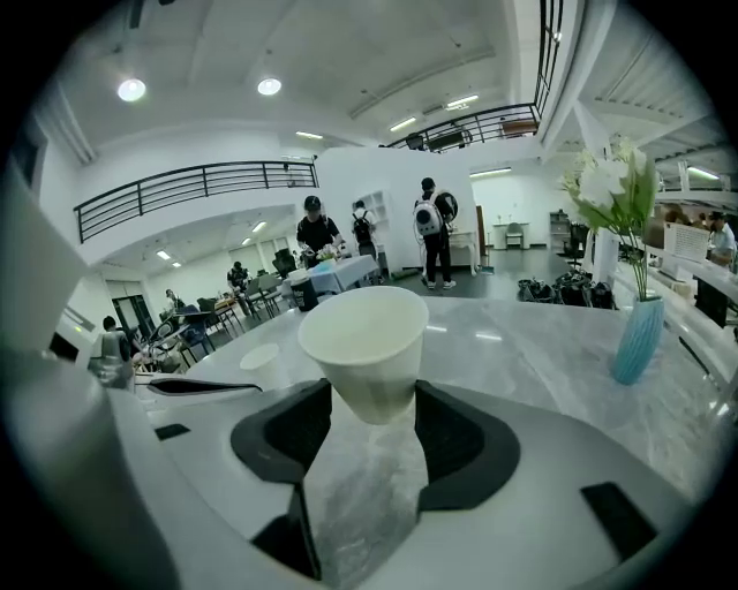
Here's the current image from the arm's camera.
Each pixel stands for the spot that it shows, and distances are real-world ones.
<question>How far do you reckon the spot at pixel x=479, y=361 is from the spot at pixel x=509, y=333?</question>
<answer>4.0in</answer>
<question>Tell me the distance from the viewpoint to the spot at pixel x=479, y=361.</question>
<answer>9.7in</answer>
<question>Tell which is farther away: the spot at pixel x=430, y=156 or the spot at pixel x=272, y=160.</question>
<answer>the spot at pixel x=272, y=160</answer>
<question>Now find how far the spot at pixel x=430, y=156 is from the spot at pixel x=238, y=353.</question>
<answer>160.3in</answer>
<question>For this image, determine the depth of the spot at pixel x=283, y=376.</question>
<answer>10.5in</answer>
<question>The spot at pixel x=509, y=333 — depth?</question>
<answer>11.1in</answer>
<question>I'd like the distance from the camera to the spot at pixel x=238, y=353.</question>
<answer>17.0in</answer>
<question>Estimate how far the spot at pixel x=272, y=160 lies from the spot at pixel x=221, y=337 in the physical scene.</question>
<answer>179.8in</answer>
